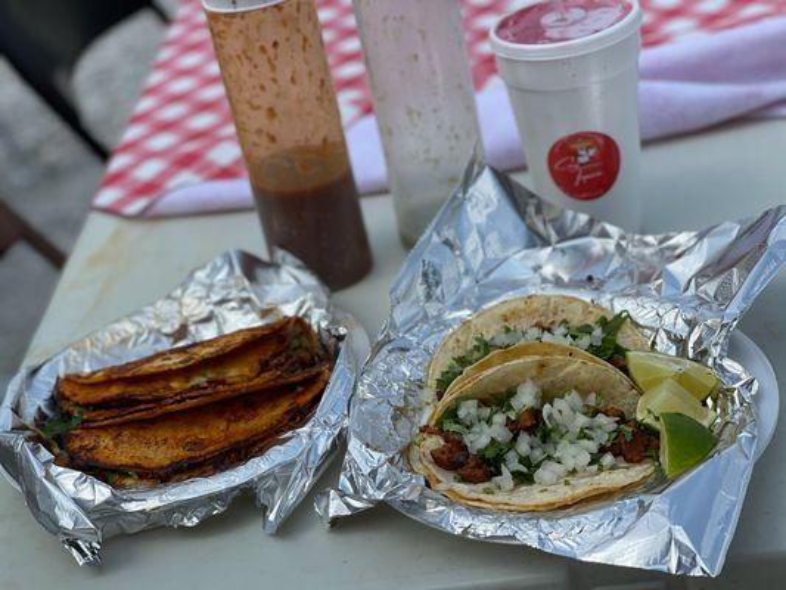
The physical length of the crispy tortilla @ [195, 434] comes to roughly 131 mm.
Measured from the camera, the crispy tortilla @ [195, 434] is 921 mm away.
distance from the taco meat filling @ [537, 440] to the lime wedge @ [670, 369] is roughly 74 mm
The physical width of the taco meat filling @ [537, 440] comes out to 51 mm.
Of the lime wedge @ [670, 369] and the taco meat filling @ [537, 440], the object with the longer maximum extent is the taco meat filling.
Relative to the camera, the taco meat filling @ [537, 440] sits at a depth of 862 mm.
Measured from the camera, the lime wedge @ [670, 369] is 862 mm away.
